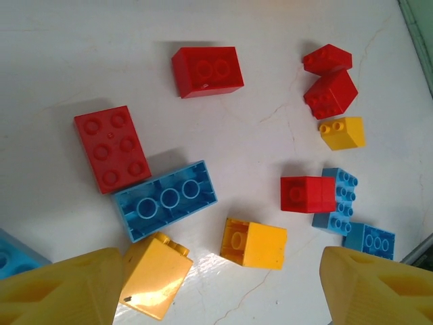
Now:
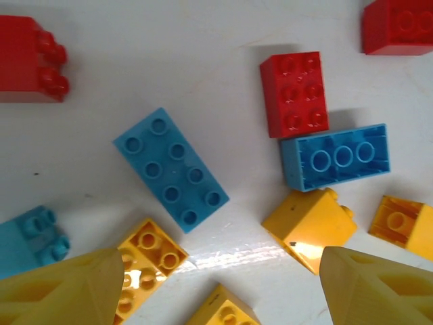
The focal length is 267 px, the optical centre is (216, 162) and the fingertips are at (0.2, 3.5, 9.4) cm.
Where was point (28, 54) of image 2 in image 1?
out of view
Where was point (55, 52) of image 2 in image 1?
out of view
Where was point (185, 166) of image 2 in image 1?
out of view
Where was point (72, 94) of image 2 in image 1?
out of view
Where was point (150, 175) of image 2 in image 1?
out of view
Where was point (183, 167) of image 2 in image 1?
out of view
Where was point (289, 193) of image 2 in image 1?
[129, 244]
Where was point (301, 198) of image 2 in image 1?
[136, 248]
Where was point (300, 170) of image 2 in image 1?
[126, 223]
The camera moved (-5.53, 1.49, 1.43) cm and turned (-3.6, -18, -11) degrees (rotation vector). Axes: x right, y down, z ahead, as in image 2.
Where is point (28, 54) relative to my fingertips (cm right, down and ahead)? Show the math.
In image 1: out of view, so can't triangulate
Depth ~ 11.4 cm
Right of the camera ~ -8.2 cm
Down from the camera ~ -4.6 cm
Offset = (right, down, depth) - fingertips = (-8.2, -4.6, 11.4) - (0.2, 3.5, 9.4) = (-8.4, -8.1, 2.0) cm
Between the fingers? no
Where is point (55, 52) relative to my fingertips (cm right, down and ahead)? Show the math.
In image 1: out of view, so can't triangulate
Depth ~ 12.7 cm
Right of the camera ~ -7.8 cm
Down from the camera ~ -5.3 cm
Offset = (right, down, depth) - fingertips = (-7.8, -5.3, 12.7) - (0.2, 3.5, 9.4) = (-8.0, -8.8, 3.3) cm
Between the fingers? no
